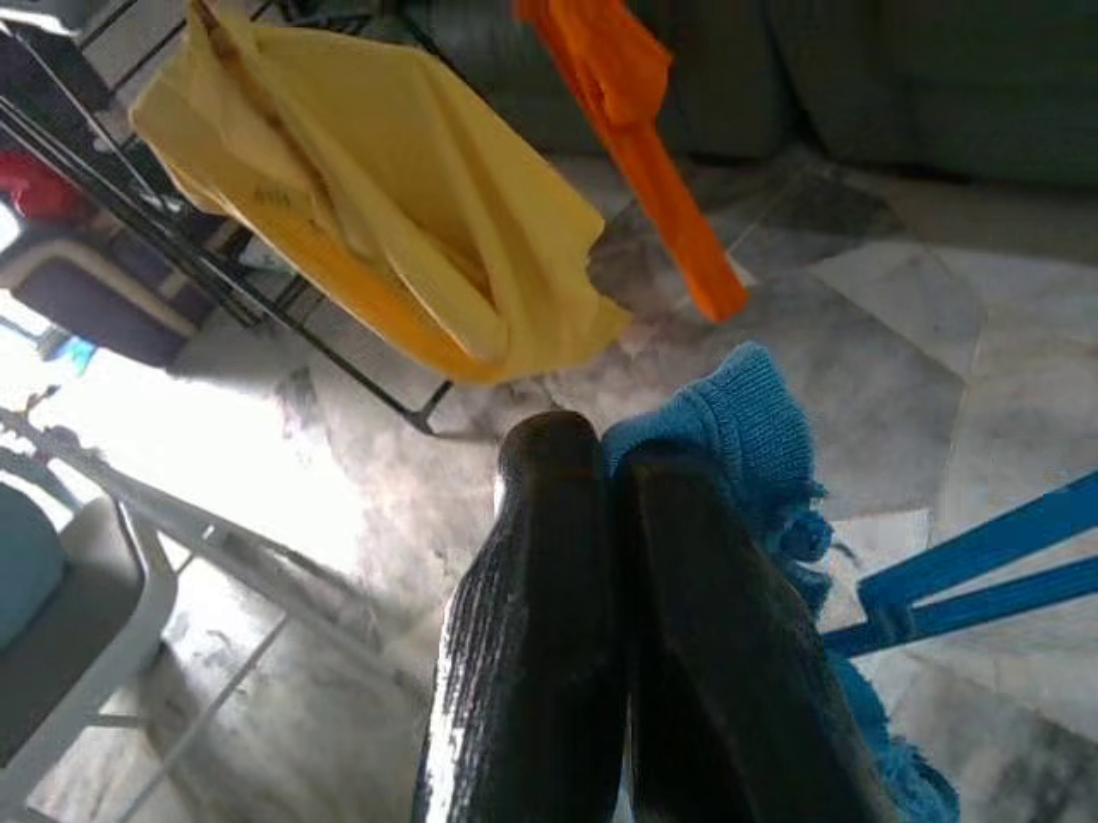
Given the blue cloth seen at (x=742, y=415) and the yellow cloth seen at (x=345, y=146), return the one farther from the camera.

the yellow cloth

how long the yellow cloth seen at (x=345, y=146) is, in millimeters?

approximately 529 mm

